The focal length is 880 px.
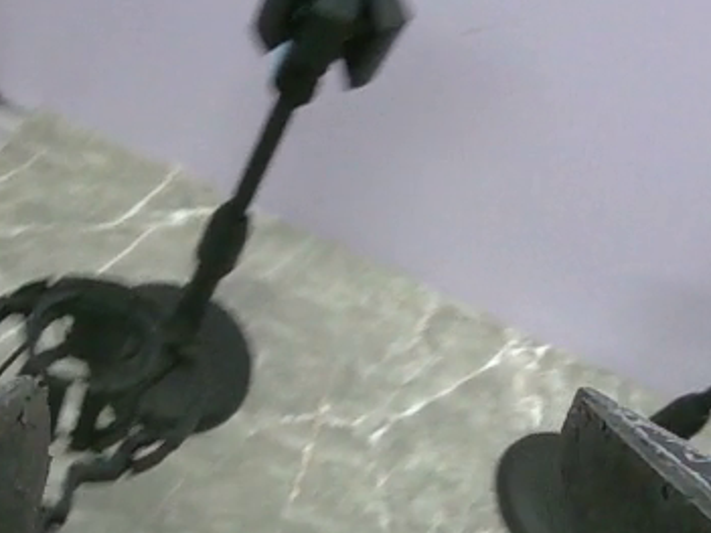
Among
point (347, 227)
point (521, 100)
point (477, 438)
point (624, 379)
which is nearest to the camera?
point (521, 100)

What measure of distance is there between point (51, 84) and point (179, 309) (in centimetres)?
23.7

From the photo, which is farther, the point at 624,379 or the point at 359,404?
the point at 624,379

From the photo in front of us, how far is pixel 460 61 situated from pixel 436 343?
21.7 centimetres

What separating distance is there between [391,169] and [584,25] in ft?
0.556

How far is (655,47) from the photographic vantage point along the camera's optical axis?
0.547 m

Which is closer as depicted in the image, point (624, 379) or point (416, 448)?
point (416, 448)

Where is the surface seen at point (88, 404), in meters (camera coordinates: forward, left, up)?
(0.329, 0.102, -0.052)

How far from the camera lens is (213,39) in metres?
0.604

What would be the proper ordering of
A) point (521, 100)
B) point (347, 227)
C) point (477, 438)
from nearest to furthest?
point (521, 100)
point (477, 438)
point (347, 227)

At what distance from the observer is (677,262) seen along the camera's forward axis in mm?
650

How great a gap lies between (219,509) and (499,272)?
0.294 metres

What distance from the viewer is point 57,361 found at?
0.339 metres

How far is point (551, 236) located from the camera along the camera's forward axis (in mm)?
657

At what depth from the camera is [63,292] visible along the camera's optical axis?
1.146ft

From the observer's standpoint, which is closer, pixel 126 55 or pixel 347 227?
pixel 126 55

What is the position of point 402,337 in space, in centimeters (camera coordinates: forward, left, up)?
(66.7, -3.5, -5.4)

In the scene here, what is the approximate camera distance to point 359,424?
0.603 meters

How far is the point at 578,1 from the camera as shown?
0.538m

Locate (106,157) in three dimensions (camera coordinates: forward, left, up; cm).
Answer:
(66.0, 18.8, 8.2)

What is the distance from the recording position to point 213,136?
2.155 feet

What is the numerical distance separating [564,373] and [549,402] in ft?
0.120

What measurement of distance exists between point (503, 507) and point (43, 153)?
0.416 metres
